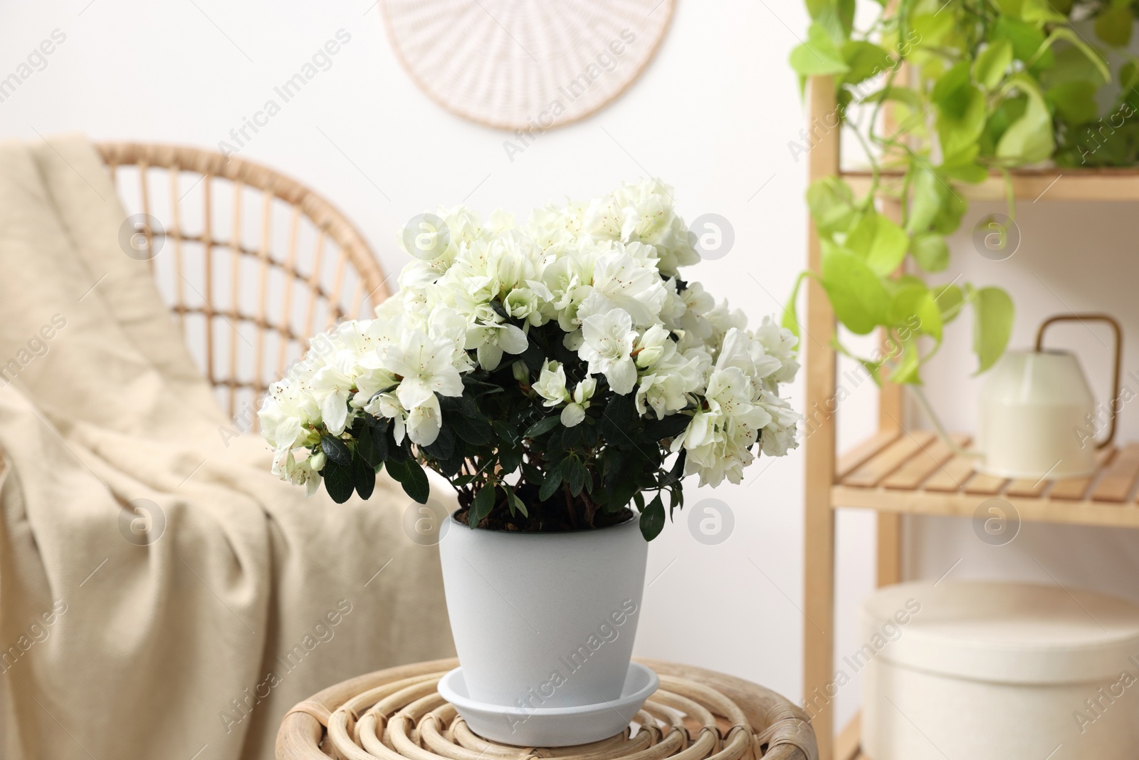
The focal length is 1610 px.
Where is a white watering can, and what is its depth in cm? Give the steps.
Location: (1040, 410)
Opposite edges: (981, 469), (1120, 330)
Size in pixels = sqrt((1120 - 981)**2 + (469 - 330)**2) = 197 px
Physical size ~ 20.3 cm
Depth = focal length * physical size / size in pixels = 1610 * 20.3 / 197 = 165.9 cm
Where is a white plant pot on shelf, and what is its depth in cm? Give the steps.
Location: (544, 615)
Opposite edges: (451, 626), (641, 600)
Size in pixels = sqrt((641 - 451)**2 + (626 - 600)**2) = 192 px
Physical size ~ 13.6 cm
Depth = focal length * physical size / size in pixels = 1610 * 13.6 / 192 = 114.0 cm
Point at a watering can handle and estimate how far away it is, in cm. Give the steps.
Location: (1114, 365)
Opposite edges: (1075, 315), (1114, 439)
Size in pixels = sqrt((1114 - 1075)**2 + (439 - 315)**2) = 130 px
Physical size ~ 13.9 cm
Depth = focal length * physical size / size in pixels = 1610 * 13.9 / 130 = 172.1 cm
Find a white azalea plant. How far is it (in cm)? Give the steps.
Location: (541, 372)
Opposite edges: (263, 404), (796, 341)
Size in pixels = sqrt((796 - 263)**2 + (404 - 341)**2) = 537 px
Physical size ~ 37.0 cm
Depth = focal length * physical size / size in pixels = 1610 * 37.0 / 537 = 110.9 cm
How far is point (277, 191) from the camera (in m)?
2.134
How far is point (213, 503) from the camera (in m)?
1.706
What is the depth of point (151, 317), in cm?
205.6
